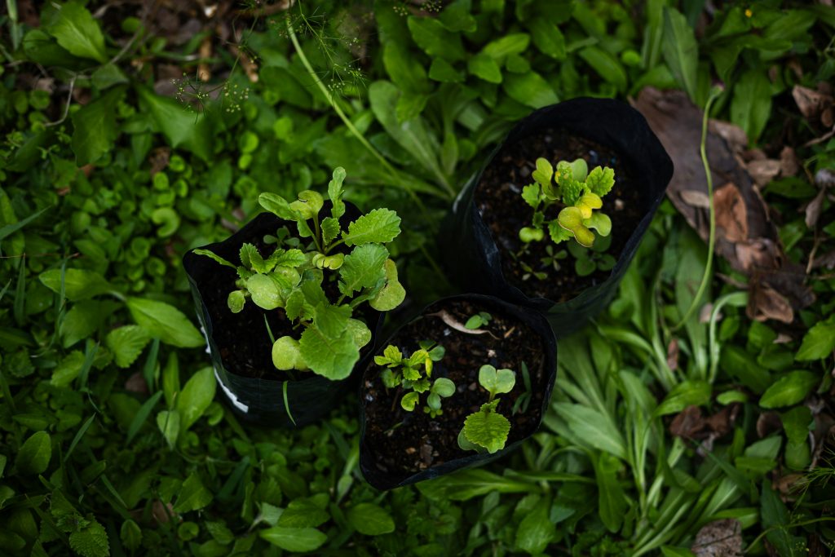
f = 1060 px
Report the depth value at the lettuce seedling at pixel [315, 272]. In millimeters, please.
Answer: Around 580mm
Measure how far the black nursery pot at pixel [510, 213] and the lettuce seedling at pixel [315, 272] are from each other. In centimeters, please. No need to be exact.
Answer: Around 14cm
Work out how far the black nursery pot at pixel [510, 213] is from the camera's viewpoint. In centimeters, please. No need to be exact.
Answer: Around 66cm
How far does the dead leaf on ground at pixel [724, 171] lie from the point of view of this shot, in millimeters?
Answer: Around 732mm
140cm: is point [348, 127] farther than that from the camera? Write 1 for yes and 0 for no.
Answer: 0
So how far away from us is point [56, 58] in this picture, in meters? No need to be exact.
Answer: Around 0.70m
